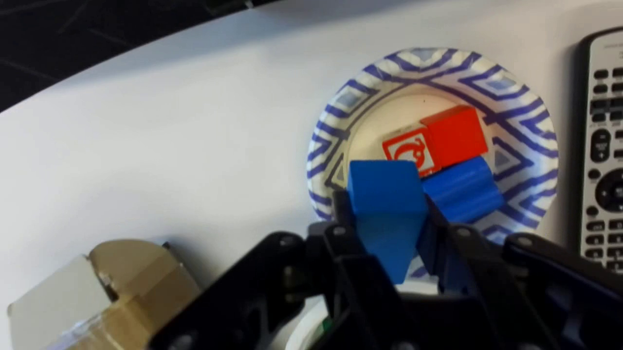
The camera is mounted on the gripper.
* **measured depth of pixel 66,178 (cm):** 27.7
* **measured depth of pixel 36,331 (cm):** 23.8
* **measured depth of pixel 8,237 (cm):** 29.4
